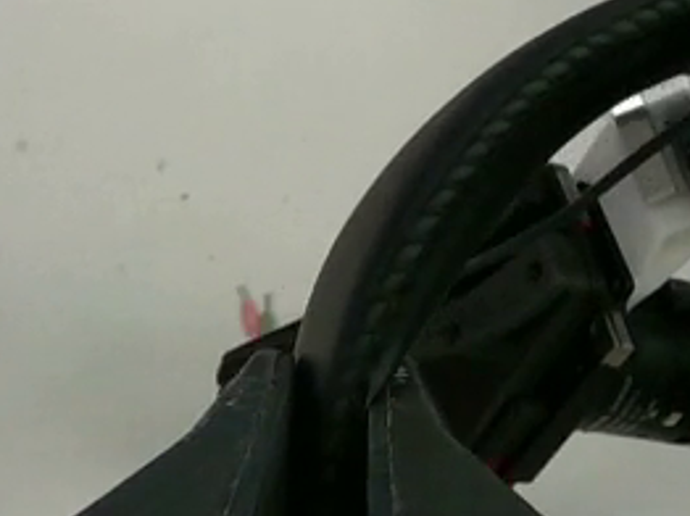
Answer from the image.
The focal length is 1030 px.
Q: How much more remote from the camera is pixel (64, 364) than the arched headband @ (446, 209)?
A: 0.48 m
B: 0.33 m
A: A
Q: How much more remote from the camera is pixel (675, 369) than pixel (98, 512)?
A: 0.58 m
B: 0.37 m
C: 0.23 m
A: C
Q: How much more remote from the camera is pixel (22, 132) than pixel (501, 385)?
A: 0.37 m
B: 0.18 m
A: A
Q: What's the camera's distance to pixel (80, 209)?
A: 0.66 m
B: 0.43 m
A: A
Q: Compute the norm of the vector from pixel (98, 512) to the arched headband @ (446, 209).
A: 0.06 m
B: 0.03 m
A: A
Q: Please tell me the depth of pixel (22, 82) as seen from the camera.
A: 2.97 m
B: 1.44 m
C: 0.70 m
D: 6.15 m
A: C
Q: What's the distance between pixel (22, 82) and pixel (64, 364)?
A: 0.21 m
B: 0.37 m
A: A
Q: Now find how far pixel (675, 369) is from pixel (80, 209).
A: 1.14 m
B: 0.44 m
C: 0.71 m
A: B
